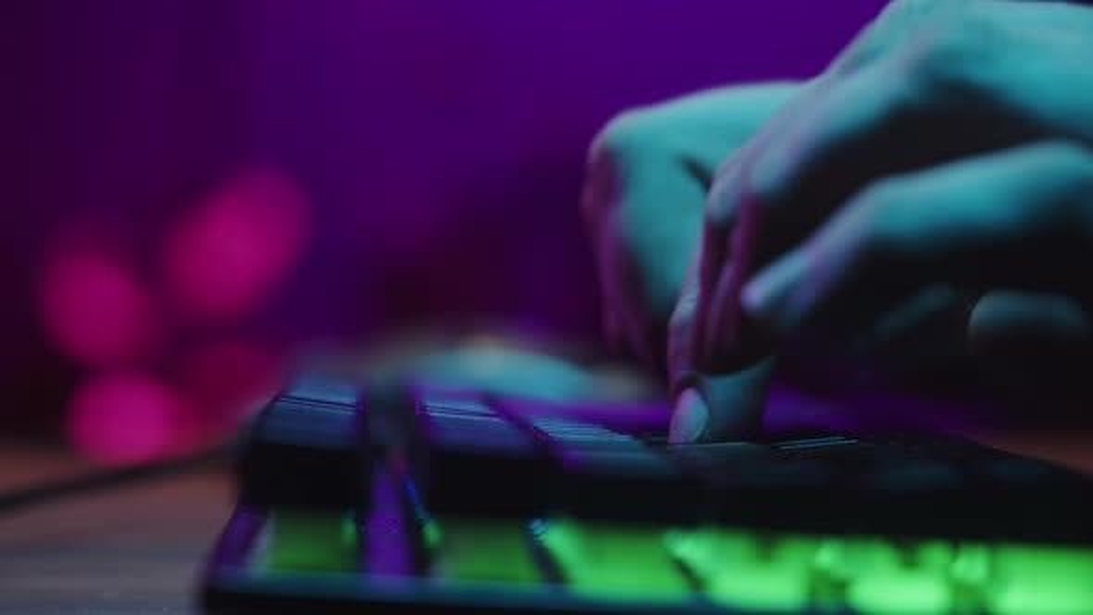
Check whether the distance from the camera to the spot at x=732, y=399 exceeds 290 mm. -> No.
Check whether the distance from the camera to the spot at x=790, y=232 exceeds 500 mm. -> No.
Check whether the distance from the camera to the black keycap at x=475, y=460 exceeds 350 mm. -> No.
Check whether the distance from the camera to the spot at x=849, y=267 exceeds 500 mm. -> No.
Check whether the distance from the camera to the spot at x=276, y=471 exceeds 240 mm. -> No.
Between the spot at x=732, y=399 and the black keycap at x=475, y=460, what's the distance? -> Around 6.4 cm.
